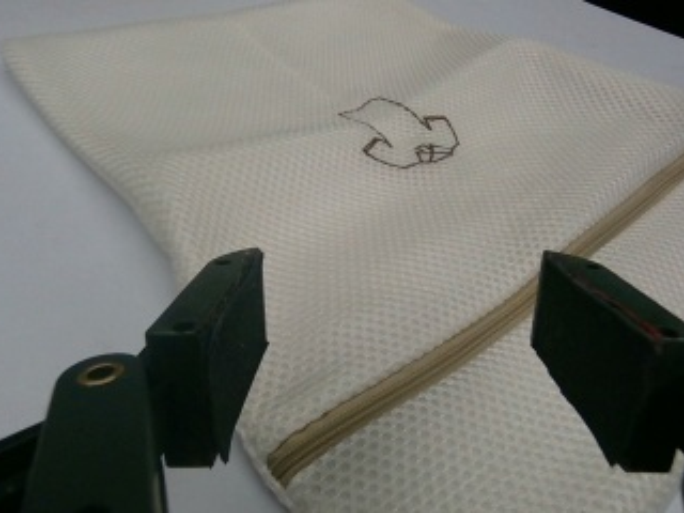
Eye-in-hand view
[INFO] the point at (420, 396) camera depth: 16 centimeters
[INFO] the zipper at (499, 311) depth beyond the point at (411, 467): 4 centimeters
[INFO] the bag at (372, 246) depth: 20 centimeters
